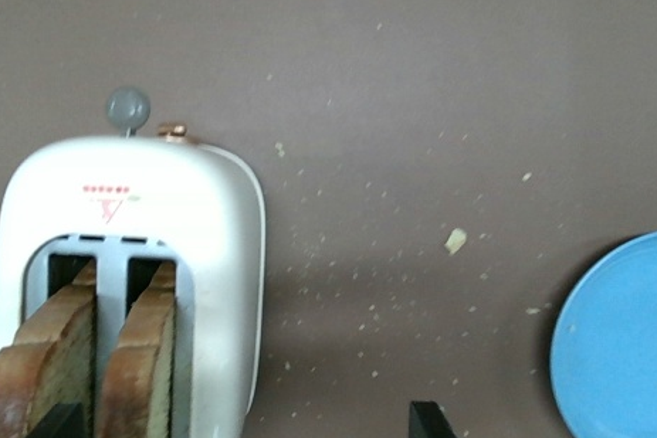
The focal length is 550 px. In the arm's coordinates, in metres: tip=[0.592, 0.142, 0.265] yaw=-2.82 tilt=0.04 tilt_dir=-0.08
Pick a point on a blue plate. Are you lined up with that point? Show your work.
Blue plate: pixel (642, 340)
Where the gripper would land: (283, 258)
Gap right in the picture ≈ 0.280 m
Gap up in the picture ≈ -0.070 m
Picture right, in the arm's axes = (cos(yaw), sin(yaw)) = (cos(-2.82), sin(-2.82)) = (-0.949, -0.316)
Picture up, in the arm's axes = (-sin(yaw), cos(yaw)) = (0.316, -0.949)
Move = gap right · picture right + gap up · picture up = 0.280 · (-0.949, -0.316) + (-0.070) · (0.316, -0.949) = (-0.288, -0.022) m
Goal = tip + move = (0.592, 0.142) + (-0.288, -0.022) = (0.304, 0.120) m
Distance to move = √((-0.288)² + (-0.022)²) = 0.289 m
Lined up (within 0.02 m)? 0.289 ≥ 0.02, so no
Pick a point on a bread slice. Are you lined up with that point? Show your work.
Bread slice: pixel (134, 399)
Where the gripper would land: (283, 258)
Gap right in the picture ≈ -0.049 m
Gap up in the picture ≈ -0.015 m
Picture right, in the arm's axes = (cos(yaw), sin(yaw)) = (cos(-2.82), sin(-2.82)) = (-0.949, -0.316)
Picture up, in the arm's axes = (-sin(yaw), cos(yaw)) = (0.316, -0.949)
Move = gap right · picture right + gap up · picture up = -0.049 · (-0.949, -0.316) + (-0.015) · (0.316, -0.949) = (0.042, 0.030) m
Goal = tip + move = (0.592, 0.142) + (0.042, 0.030) = (0.634, 0.172) m
Distance to move = √(0.042² + 0.030²) = 0.052 m
Lined up (within 0.02 m)? 0.052 ≥ 0.02, so no
